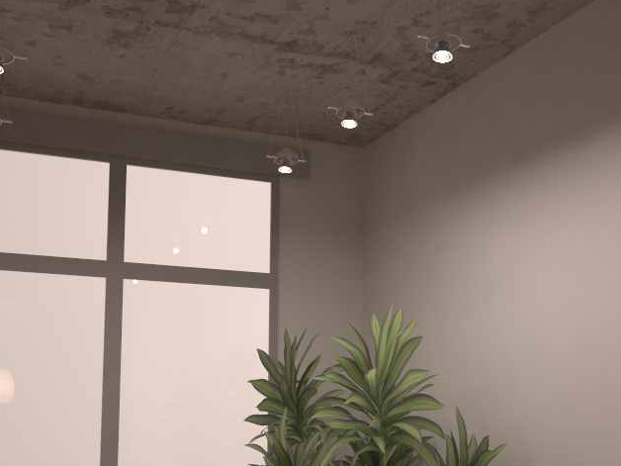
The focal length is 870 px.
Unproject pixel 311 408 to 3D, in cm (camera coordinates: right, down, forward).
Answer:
(1, 99, 489)

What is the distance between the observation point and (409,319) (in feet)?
16.9

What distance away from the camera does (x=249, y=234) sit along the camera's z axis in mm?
5538

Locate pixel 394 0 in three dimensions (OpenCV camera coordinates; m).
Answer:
(0.37, -1.01, 3.95)

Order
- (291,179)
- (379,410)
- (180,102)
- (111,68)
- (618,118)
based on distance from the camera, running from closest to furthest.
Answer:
(618,118) < (379,410) < (111,68) < (180,102) < (291,179)

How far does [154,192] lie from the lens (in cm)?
535

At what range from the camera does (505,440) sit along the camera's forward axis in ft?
13.6

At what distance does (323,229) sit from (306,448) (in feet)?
5.46

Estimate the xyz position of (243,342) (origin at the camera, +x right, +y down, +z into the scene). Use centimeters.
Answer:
(-41, 68, 538)

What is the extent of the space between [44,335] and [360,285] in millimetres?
2034

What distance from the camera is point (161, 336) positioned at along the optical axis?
5.19 m

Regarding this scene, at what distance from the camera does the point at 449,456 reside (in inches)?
157

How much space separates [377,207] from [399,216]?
0.32 metres

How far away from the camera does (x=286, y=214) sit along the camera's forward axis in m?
5.67

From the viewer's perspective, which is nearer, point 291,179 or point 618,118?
point 618,118

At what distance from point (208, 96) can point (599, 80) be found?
2.23 meters

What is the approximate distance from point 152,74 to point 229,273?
51.3 inches

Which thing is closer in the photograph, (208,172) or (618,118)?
(618,118)

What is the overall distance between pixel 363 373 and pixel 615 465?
44.9 inches

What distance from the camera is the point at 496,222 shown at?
4421mm

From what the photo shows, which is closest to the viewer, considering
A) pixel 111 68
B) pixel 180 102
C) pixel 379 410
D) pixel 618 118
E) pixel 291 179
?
pixel 618 118

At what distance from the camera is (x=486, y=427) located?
431 cm

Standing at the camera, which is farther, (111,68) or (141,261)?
(141,261)
